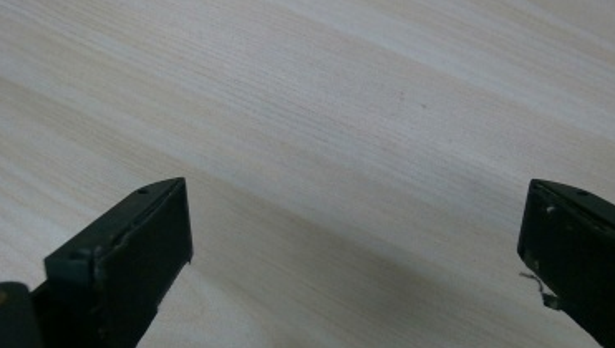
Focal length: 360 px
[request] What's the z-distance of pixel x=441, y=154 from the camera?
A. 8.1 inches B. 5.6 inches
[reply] B
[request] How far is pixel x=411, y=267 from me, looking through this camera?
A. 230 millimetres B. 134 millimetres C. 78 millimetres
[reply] B
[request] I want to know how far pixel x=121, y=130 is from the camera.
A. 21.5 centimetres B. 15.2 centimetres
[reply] B
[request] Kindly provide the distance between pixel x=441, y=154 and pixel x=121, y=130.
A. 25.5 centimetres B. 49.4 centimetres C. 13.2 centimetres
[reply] C
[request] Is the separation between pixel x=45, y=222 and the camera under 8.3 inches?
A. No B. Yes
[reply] B
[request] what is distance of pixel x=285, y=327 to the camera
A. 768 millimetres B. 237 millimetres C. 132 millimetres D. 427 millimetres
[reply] C
